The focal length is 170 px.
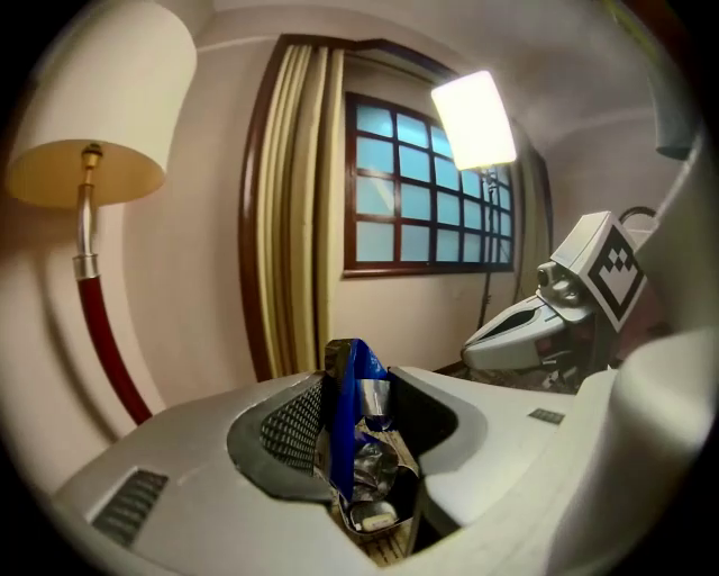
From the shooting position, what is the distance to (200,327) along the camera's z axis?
483mm

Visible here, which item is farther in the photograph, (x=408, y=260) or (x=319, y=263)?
(x=408, y=260)

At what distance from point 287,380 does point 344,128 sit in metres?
1.137

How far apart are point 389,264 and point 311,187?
0.599 meters

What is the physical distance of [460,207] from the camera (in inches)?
41.70

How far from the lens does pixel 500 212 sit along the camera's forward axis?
1209 mm

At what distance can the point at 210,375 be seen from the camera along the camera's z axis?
0.514 meters

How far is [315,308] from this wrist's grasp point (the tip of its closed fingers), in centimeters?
53.3

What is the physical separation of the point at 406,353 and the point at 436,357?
0.321 metres

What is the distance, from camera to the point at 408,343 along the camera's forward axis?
1.103 m

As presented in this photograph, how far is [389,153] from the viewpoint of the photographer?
84.8 cm

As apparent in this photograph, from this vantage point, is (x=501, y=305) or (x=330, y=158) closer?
(x=330, y=158)

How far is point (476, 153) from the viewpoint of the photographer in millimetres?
558

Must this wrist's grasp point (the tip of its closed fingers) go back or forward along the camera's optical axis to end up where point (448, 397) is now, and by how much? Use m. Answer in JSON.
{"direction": "back", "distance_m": 0.055}

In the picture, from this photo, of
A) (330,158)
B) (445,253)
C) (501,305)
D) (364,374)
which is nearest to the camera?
(364,374)

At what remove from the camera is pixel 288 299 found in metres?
0.616

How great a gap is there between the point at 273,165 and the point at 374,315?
2.873 ft

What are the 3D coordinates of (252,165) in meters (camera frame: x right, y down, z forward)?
(-0.334, -0.387, 0.435)

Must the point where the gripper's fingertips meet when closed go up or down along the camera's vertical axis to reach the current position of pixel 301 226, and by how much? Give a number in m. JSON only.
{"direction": "up", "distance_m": 0.248}

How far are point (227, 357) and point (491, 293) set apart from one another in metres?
1.903

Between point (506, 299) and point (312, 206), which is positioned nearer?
point (312, 206)

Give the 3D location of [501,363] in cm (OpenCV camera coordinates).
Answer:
(13.7, 7.4, 12.0)

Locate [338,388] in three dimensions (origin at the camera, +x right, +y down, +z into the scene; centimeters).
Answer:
(-0.9, 5.6, 8.3)

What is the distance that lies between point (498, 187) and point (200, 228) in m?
2.083

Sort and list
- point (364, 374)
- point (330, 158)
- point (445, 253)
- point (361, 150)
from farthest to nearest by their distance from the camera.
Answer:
point (445, 253) > point (361, 150) > point (330, 158) > point (364, 374)

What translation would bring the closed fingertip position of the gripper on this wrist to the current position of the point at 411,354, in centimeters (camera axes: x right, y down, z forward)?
(39.9, 45.2, 102.4)

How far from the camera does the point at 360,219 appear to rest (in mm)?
875
